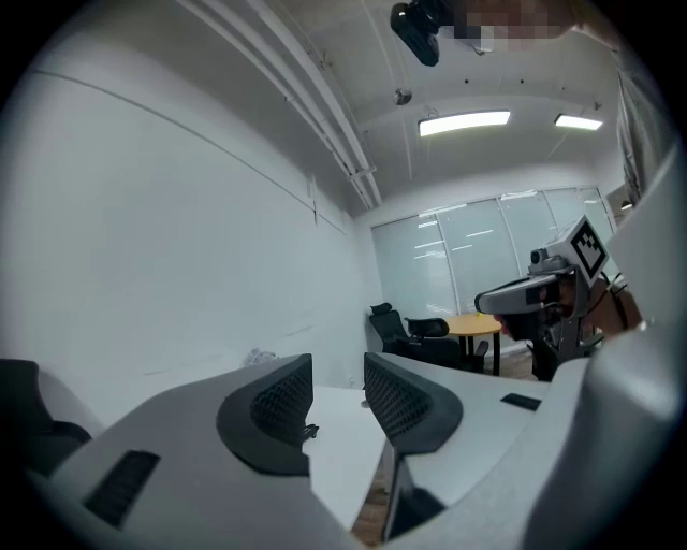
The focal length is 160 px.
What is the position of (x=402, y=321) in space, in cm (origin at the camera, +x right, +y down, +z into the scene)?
(91.4, 73.8, 236.0)

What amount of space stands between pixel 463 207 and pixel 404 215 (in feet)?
3.218

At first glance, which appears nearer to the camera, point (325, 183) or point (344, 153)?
point (344, 153)

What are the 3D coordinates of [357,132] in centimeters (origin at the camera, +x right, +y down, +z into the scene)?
(17.3, -159.9, 148.5)

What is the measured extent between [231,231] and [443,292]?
2566 mm

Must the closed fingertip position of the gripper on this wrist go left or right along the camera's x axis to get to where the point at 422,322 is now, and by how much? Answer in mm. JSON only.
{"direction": "right", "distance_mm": 532}

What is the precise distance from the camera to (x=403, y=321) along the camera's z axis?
235.7cm

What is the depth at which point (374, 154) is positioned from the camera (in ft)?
8.144

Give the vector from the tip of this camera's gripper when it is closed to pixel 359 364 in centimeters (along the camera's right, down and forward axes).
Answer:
(18.9, 103.7, 168.0)

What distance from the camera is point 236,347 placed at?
1.907 feet

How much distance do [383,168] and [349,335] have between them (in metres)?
2.884

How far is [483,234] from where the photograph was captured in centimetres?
199.2

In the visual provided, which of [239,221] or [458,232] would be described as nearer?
[239,221]

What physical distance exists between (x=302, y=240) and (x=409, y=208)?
2021mm

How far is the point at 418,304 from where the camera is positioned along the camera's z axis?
2.298m

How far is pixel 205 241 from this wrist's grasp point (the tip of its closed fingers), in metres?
0.731

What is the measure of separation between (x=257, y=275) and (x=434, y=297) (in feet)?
7.660

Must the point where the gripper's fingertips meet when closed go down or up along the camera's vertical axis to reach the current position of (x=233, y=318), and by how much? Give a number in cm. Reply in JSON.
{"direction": "down", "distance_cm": 13.7}

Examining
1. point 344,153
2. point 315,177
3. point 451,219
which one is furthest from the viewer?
point 451,219

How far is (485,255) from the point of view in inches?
77.42

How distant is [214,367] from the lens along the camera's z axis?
0.465m

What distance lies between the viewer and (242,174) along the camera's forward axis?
2.415ft

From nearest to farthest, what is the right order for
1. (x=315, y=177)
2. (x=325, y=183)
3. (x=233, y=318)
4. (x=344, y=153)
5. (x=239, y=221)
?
1. (x=233, y=318)
2. (x=239, y=221)
3. (x=344, y=153)
4. (x=315, y=177)
5. (x=325, y=183)

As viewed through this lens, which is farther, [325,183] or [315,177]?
[325,183]

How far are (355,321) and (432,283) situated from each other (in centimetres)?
129.3

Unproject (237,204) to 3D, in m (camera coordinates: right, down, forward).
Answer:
(-0.535, -0.355, 0.707)

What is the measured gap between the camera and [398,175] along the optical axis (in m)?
2.533
